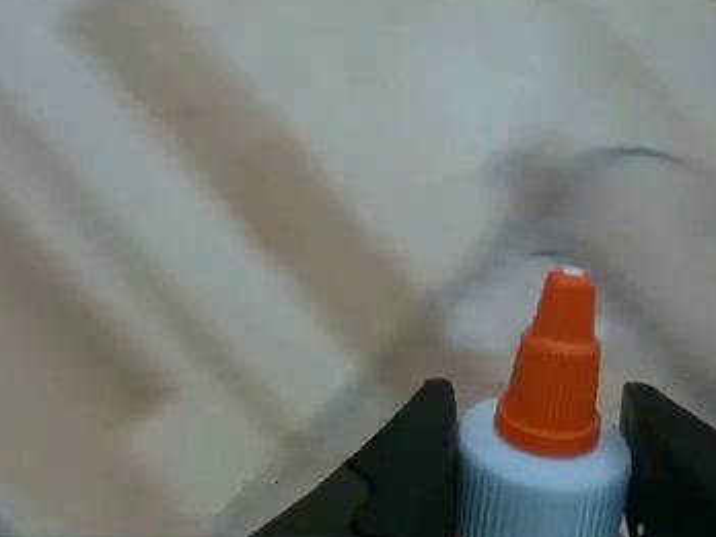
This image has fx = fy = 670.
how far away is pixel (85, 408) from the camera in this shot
27.7 cm.

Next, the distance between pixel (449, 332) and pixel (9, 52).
20.3 cm.

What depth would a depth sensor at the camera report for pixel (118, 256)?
28.1 cm.

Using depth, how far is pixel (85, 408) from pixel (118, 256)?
6.0 cm.

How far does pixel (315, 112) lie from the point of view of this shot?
28.1 cm.

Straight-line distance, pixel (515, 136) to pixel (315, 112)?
8.3 cm.

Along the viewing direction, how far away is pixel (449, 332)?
27.2 cm.

